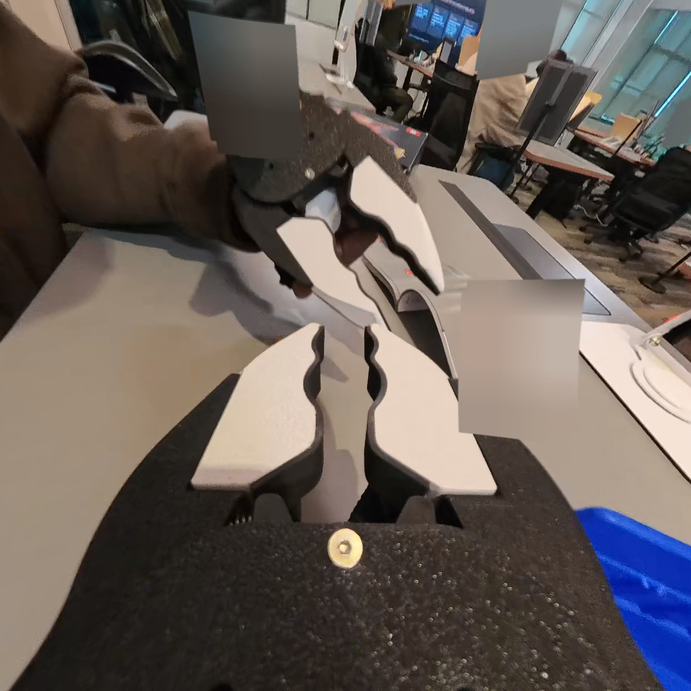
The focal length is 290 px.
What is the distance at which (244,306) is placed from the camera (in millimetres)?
281

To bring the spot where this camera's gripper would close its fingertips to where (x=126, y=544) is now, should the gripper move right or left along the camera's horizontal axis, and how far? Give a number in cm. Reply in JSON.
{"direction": "left", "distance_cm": 4.0}

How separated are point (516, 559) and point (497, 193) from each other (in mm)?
883

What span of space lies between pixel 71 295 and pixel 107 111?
16.1cm

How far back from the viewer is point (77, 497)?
6.24 inches

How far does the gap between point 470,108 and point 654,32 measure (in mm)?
6341

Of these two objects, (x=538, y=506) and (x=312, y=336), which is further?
(x=312, y=336)

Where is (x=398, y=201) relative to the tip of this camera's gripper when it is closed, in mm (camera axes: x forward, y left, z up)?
(34, -33, 80)

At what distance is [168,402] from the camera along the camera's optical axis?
204 millimetres

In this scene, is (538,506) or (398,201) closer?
(538,506)

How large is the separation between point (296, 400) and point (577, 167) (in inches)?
105.43

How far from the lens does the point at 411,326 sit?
1.053 feet

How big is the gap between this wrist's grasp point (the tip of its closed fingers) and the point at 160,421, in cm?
14.6

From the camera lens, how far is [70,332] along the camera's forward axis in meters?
0.22

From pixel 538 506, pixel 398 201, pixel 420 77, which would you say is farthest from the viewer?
pixel 420 77

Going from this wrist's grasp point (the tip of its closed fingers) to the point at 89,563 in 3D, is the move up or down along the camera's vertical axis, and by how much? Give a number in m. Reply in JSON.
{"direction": "down", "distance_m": 0.046}

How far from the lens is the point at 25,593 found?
132mm

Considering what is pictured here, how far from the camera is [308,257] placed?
175mm

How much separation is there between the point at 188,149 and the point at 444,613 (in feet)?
1.01

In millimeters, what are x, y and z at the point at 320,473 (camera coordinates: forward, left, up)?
(79, 7, -35)

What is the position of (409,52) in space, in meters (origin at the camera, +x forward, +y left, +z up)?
(3.782, -0.838, 3.819)

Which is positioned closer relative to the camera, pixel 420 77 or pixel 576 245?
pixel 576 245

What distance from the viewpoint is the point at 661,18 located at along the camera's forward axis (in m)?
4.60

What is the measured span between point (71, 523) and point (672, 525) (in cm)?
42.1

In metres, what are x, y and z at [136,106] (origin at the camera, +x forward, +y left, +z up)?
(0.262, 0.188, 0.216)

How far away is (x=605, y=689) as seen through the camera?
3.7 centimetres

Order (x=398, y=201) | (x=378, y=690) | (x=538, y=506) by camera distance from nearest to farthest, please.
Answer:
(x=378, y=690)
(x=538, y=506)
(x=398, y=201)
